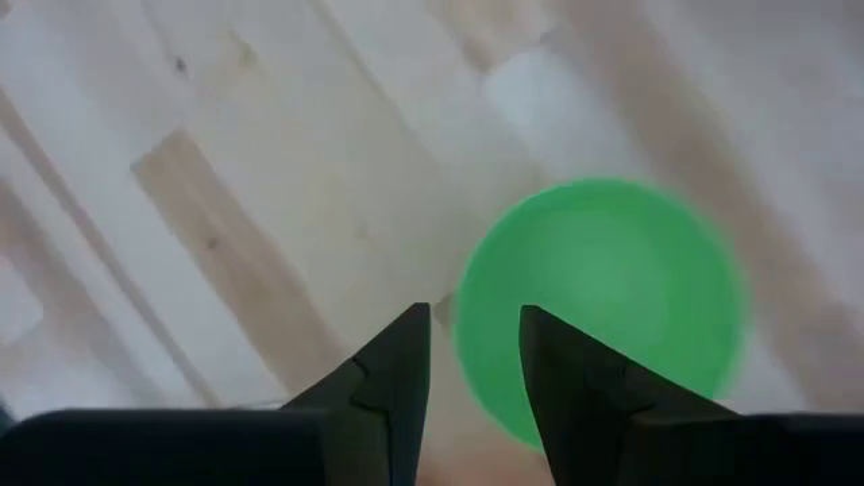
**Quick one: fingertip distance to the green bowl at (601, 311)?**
12.0cm.

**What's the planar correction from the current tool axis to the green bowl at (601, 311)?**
6.8cm right / 4.5cm down.

